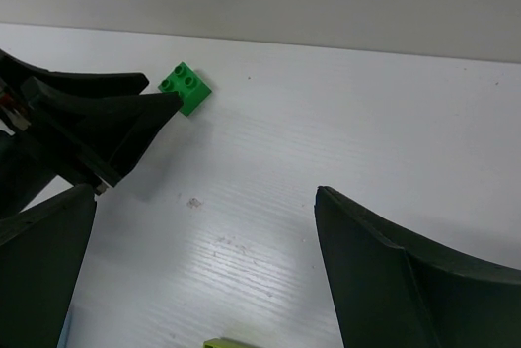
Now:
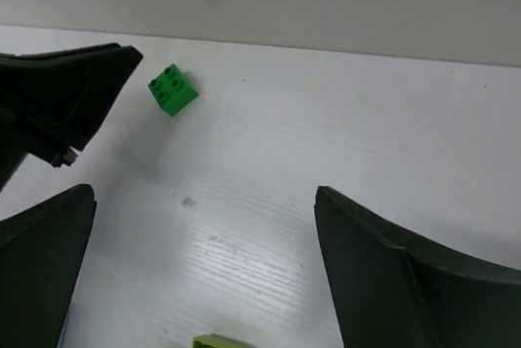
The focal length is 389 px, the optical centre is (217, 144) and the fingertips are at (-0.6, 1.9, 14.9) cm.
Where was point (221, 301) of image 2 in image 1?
[230, 303]
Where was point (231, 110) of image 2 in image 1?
[238, 109]
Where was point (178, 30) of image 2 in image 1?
[188, 27]
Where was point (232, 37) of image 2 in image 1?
[242, 34]
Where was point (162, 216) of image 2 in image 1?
[168, 217]
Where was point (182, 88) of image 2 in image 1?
[195, 86]
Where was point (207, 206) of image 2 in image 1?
[214, 206]
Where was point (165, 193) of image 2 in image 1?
[171, 194]
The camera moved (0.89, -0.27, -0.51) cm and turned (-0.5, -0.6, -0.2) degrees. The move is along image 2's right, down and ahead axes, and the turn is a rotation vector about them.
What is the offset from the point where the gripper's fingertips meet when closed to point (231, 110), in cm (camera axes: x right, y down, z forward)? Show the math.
Match in image 1: (238, 109)
Lens distortion: small
Corrected for the turn = (238, 109) rotated by (0.5, 0.6, 0.2) degrees = (242, 106)
Parallax in x = 242 - 231 = 11 px
Pixels from centre = 242 - 217 = 25 px
Depth = (focal length × move right - pixels from centre × move ahead) / parallax = (389 × 0.89 - 25 × (-0.51)) / 11 = (346.21 - (-12.75)) / 11 = 358.96 / 11 = 32.6 cm
Right of the camera = (x - centre x) × depth / focal length = (231 - 217) × 32.6 / 389 = 1.2 cm
Down from the camera = (y - centre y) × depth / focal length = (110 - 144) × 32.6 / 389 = -2.8 cm
From the fingertips = (right, down, depth) - fingertips = (1.2, -2.8, 32.6) - (-0.6, 1.9, 14.9) = (1.8, -4.7, 17.7) cm
Would the fingertips close on that exact spot? no
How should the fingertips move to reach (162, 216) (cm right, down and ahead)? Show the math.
Match in image 1: (168, 217)
Lens distortion: small
Corrected for the turn = (168, 217) rotated by (0.5, 0.6, 0.2) degrees = (172, 213)
Parallax in x = 172 - 162 = 10 px
Pixels from centre = 172 - 217 = -45 px
Depth = (focal length × move right - pixels from centre × move ahead) / parallax = (389 × 0.89 - (-45) × (-0.51)) / 10 = (346.21 - 22.95) / 10 = 323.26 / 10 = 32.3 cm
Right of the camera = (x - centre x) × depth / focal length = (162 - 217) × 32.3 / 389 = -4.6 cm
Down from the camera = (y - centre y) × depth / focal length = (216 - 144) × 32.3 / 389 = 6.0 cm
From the fingertips = (right, down, depth) - fingertips = (-4.6, 6.0, 32.3) - (-0.6, 1.9, 14.9) = (-4.0, 4.1, 17.4) cm
Would the fingertips close on that exact spot? no
